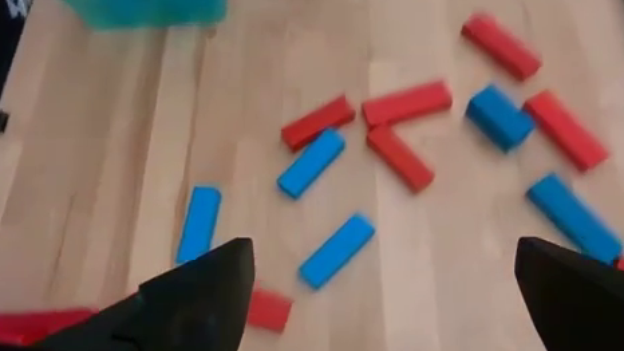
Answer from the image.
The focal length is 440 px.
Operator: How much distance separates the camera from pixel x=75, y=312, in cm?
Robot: 36.9 cm
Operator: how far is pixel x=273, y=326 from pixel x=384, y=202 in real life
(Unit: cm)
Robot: 15.0 cm
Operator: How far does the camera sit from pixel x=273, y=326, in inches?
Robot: 14.5 in
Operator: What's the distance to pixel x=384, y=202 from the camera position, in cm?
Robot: 41.0 cm
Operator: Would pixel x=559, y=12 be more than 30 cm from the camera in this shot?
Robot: Yes
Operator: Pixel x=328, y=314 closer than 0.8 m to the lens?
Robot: Yes
